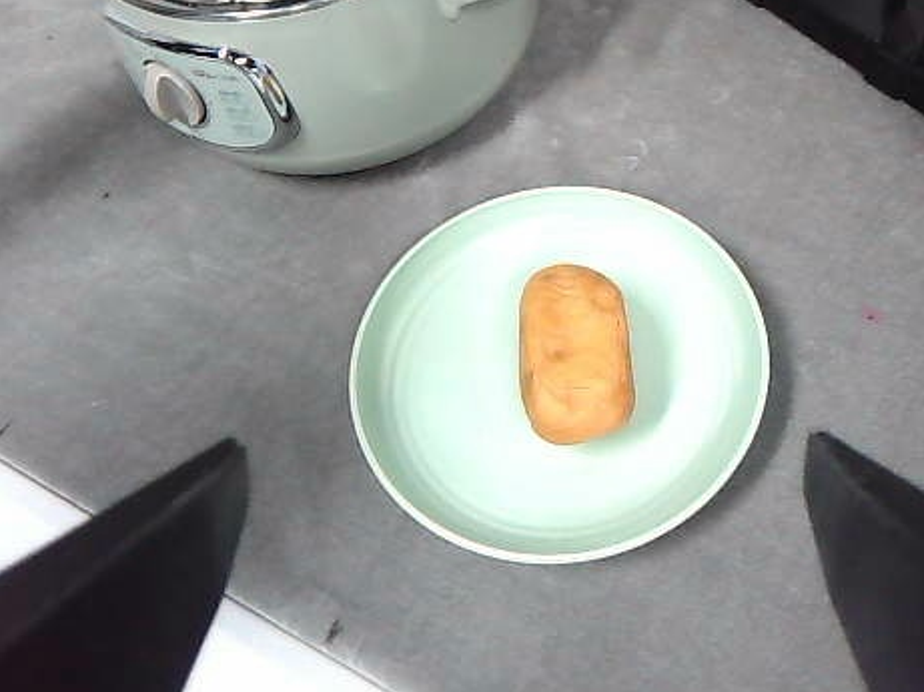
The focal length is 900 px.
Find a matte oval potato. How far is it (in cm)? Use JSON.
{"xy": [574, 329], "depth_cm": 40.3}
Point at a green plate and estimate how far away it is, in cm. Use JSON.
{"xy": [449, 442], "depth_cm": 43.1}
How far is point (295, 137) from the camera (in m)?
0.489
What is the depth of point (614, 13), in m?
0.600
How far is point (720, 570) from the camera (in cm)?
38.8
